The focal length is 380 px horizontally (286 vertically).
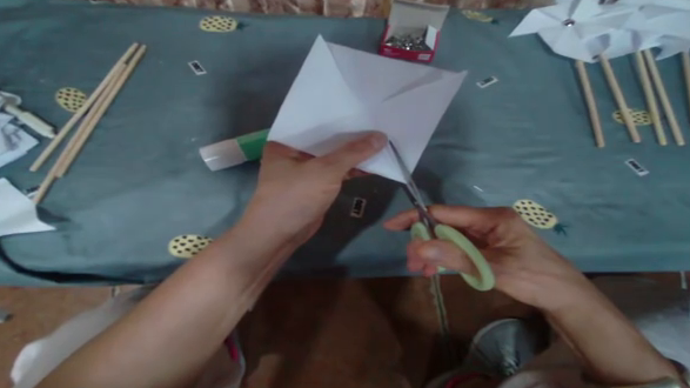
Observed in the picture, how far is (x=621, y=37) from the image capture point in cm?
38.8

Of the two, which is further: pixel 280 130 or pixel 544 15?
pixel 544 15

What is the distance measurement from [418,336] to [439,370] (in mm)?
81

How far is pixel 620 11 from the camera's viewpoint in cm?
38.3

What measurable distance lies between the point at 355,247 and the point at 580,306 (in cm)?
15.7

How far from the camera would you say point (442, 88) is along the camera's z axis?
23.9cm

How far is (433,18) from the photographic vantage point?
35.4 cm

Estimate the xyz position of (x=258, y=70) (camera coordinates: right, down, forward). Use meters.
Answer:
(-0.088, -0.167, 0.369)

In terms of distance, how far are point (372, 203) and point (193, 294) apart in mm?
174

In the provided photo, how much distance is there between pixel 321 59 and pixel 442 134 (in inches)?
6.63

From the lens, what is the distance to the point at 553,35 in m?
0.39

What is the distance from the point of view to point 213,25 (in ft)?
1.24

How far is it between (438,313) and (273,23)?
67.7cm

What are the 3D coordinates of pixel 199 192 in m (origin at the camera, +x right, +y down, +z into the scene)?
(-0.126, -0.002, 0.323)

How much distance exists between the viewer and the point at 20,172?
0.33 m

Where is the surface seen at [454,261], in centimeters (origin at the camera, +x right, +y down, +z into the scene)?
(6.3, 5.1, 22.3)

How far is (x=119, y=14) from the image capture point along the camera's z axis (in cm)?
38.5

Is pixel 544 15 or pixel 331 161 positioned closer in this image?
pixel 331 161

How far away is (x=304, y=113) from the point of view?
0.24 m

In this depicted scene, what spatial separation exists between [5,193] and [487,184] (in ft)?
1.38
